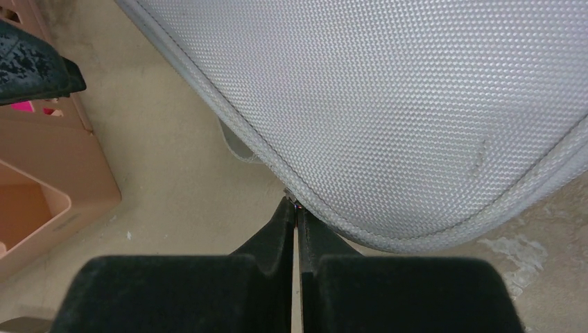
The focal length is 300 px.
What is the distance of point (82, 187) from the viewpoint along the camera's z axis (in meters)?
0.226

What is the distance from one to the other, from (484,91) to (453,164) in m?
0.023

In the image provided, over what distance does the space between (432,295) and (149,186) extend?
0.830 ft

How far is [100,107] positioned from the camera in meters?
0.259

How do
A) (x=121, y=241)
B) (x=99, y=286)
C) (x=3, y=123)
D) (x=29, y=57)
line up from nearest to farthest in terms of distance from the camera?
1. (x=99, y=286)
2. (x=29, y=57)
3. (x=3, y=123)
4. (x=121, y=241)

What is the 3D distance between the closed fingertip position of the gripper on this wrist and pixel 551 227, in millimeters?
142

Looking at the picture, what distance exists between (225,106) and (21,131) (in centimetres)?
18.9

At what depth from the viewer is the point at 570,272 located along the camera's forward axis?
0.161 m

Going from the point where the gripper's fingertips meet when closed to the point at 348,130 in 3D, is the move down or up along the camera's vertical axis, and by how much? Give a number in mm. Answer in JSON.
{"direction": "up", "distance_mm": 29}

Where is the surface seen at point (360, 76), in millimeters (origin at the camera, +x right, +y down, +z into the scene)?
(20, -32, 100)

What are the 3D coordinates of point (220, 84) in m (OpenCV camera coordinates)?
(-0.031, -0.034, 0.117)

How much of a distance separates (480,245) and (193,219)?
0.197 metres

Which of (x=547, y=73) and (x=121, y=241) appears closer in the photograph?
(x=547, y=73)

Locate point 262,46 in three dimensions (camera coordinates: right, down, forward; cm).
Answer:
(-1.4, -4.6, 11.2)

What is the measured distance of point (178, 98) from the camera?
0.771 ft

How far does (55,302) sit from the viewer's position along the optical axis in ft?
0.916

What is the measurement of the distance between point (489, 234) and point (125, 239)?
27.1 centimetres

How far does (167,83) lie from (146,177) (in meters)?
0.078

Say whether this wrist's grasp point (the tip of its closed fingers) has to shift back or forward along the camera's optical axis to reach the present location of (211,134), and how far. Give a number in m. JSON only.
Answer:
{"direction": "forward", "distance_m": 0.077}

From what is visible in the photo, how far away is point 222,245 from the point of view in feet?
0.738

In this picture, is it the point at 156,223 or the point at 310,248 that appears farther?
the point at 156,223

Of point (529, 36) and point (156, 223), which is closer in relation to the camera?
point (529, 36)

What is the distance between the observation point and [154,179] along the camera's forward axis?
9.57 inches

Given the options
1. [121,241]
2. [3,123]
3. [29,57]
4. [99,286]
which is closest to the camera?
[99,286]

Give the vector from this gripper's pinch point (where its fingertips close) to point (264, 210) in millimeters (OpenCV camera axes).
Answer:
(-23, 12, 65)

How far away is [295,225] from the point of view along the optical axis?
11.0cm

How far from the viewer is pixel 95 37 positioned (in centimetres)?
26.1
